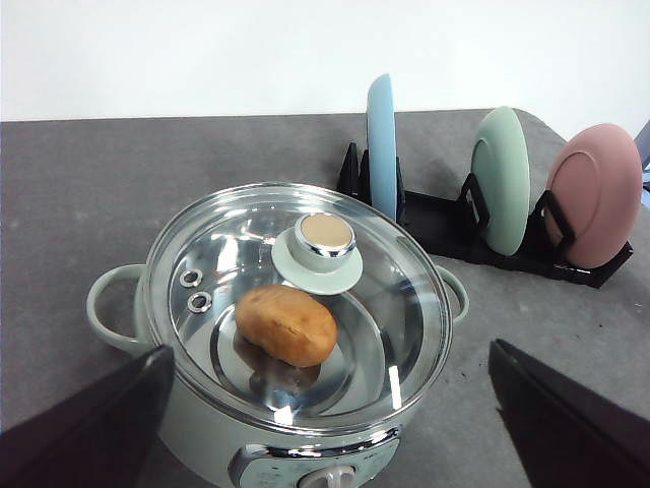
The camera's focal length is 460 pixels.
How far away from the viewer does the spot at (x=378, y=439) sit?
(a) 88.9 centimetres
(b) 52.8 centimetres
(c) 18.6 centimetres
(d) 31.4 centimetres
(d)
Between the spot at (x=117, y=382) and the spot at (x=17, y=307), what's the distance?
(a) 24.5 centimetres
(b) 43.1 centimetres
(b)
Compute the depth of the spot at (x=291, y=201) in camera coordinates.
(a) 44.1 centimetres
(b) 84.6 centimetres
(a)
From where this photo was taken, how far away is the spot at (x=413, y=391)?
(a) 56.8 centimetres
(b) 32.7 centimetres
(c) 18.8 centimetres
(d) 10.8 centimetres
(b)
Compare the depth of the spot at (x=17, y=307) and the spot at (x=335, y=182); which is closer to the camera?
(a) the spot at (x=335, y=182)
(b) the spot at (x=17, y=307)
(b)
